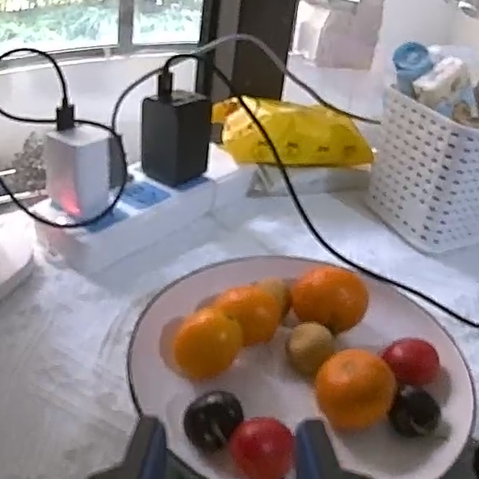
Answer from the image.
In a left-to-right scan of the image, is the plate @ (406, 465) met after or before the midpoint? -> After.
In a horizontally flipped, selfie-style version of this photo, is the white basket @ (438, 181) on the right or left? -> Left.
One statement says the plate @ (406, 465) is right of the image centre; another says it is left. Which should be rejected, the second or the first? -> The second.
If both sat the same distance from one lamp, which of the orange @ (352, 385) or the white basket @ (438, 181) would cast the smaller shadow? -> The orange.
